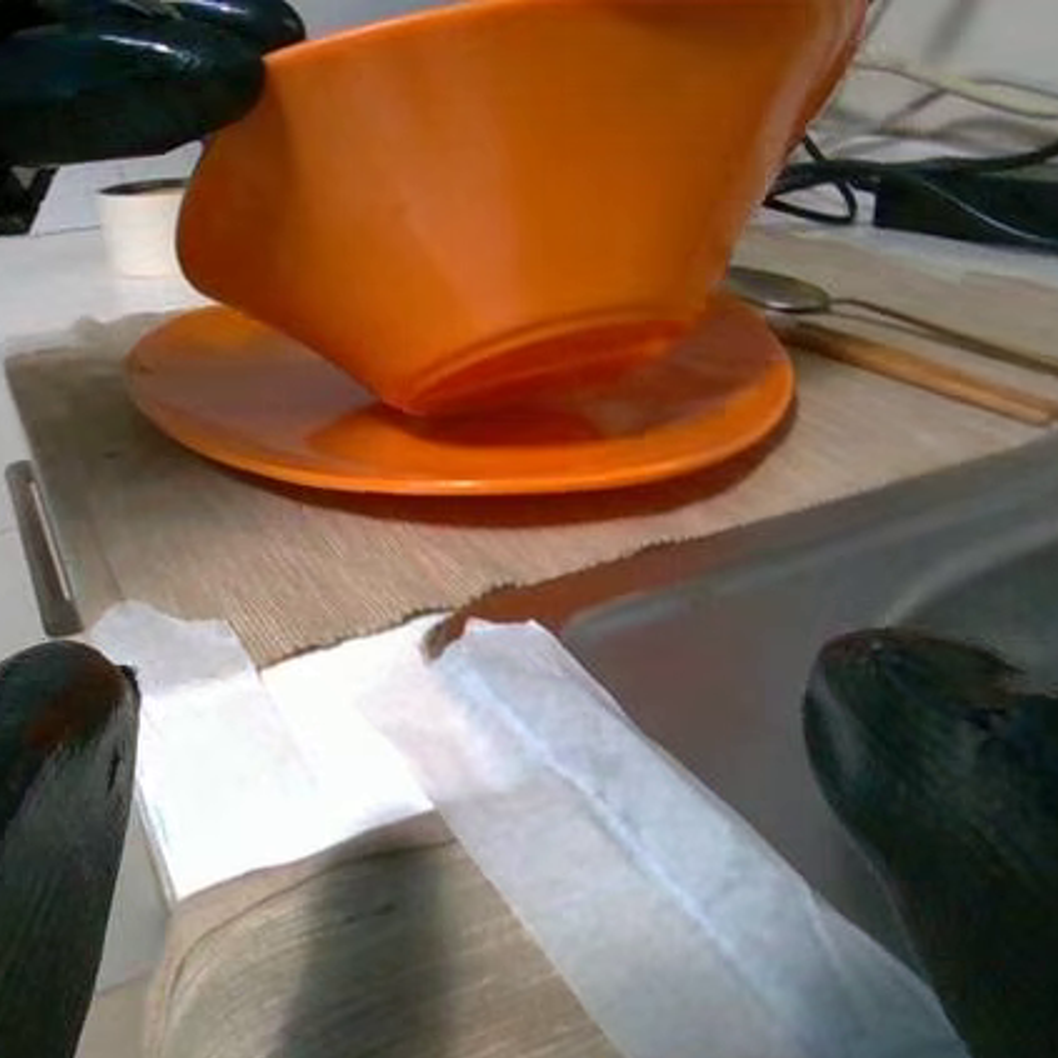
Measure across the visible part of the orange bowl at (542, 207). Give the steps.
Physical span ~ 14.9 cm
Edge pixels: (183, 207), (754, 207)
Span in the image = 754 - 183 = 571 px
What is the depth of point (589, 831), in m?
0.150
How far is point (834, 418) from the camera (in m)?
0.321
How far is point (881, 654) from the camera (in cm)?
8.9
